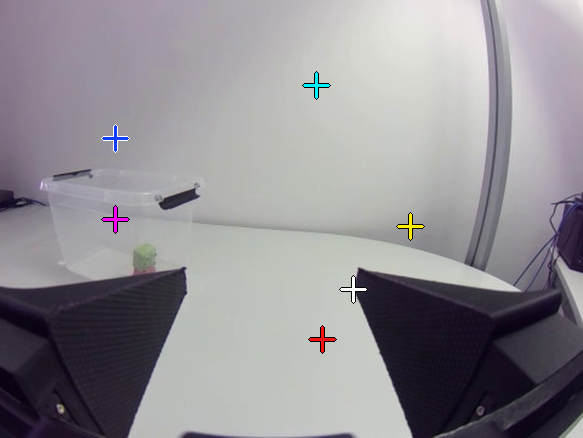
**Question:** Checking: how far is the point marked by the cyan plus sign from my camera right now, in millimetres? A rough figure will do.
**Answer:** 715 mm, roughly.

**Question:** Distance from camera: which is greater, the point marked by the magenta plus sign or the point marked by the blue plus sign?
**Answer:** The point marked by the blue plus sign lies farther out.

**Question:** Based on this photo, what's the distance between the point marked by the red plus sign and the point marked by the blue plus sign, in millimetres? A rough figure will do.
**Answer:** Close to 819 mm.

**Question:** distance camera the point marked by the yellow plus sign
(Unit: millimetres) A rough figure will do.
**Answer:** 843 mm or so.

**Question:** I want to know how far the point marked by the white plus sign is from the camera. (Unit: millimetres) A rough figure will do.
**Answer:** The camera is 497 mm from the point marked by the white plus sign.

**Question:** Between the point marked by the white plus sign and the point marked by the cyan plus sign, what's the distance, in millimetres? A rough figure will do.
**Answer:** Around 553 mm.

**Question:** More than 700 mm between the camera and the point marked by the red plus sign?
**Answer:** no

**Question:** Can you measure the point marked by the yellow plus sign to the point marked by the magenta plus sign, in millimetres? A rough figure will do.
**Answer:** Just about 811 mm.

